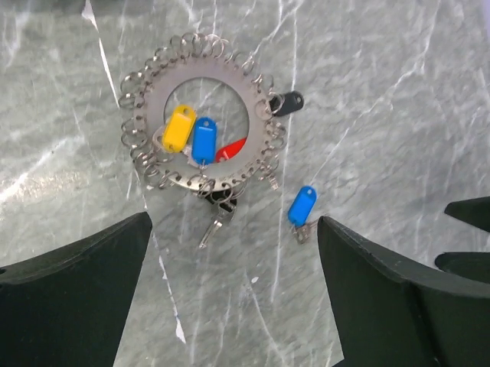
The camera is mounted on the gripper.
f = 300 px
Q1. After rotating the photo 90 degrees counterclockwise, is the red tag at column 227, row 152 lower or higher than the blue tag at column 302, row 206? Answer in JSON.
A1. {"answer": "lower"}

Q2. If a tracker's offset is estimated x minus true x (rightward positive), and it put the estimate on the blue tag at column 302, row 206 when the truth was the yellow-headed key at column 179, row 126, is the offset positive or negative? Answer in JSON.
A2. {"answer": "positive"}

